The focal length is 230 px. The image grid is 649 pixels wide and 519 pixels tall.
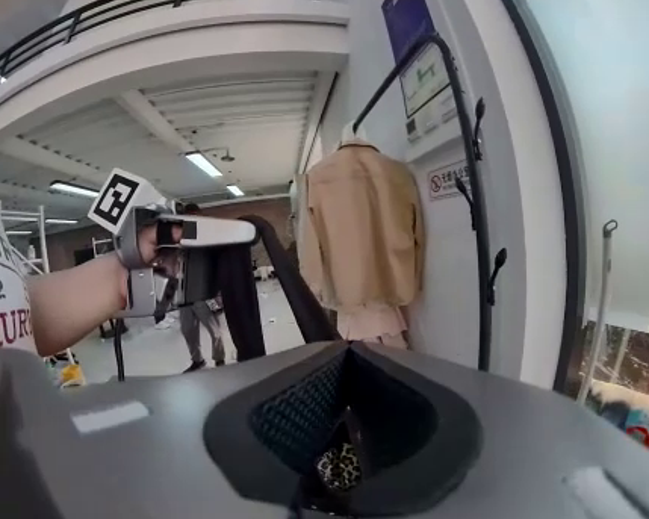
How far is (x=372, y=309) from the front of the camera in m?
1.223

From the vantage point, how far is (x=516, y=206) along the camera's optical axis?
1.480 ft

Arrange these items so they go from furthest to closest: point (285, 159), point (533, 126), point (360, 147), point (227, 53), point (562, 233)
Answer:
point (285, 159) → point (227, 53) → point (360, 147) → point (562, 233) → point (533, 126)

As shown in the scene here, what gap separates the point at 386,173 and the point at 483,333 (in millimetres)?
761

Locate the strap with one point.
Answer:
(295, 285)

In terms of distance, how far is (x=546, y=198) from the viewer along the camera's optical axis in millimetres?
455

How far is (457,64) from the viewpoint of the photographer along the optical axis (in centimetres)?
47.6

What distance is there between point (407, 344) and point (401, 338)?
0.083 m

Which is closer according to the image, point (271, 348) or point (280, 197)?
point (271, 348)

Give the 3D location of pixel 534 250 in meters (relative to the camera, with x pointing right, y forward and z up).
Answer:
(0.553, 0.458, 0.007)

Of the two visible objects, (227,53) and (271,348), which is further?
(271,348)

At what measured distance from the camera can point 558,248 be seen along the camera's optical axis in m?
0.487

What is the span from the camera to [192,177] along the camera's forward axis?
482.9 cm

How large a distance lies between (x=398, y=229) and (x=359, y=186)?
25.4 centimetres

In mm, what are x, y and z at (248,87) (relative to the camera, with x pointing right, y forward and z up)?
(-868, 2007, 1791)

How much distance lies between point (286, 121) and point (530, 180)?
3255 millimetres

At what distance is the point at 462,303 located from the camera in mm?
777

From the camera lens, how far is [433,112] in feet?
2.142
